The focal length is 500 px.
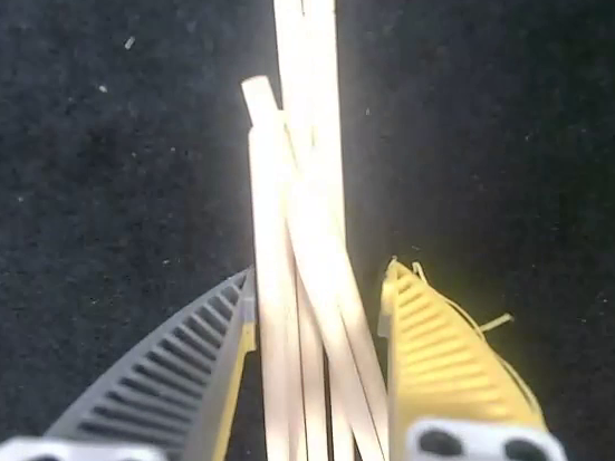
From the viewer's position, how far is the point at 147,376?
9.5 cm

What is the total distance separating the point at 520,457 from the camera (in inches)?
3.04

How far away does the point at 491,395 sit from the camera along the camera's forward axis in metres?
0.09

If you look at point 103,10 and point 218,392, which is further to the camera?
point 103,10

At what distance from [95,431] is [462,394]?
0.06 meters

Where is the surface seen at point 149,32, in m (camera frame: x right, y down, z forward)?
(-0.040, -0.050, 0.127)

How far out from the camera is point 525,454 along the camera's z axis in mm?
76

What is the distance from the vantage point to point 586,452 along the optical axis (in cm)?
17.4

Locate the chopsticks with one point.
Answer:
(306,230)

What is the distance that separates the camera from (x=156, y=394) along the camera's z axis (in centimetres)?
9.2

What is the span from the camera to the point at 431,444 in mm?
79

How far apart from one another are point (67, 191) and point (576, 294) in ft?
0.50

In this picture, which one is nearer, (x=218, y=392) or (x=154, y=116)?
(x=218, y=392)

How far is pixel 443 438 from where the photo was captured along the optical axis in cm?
7.9

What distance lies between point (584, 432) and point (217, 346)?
5.41 inches

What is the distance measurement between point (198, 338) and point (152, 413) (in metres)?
0.02

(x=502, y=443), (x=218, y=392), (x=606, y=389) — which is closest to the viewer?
(x=502, y=443)

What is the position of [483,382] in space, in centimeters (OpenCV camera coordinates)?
(3.2, 2.8, 9.2)
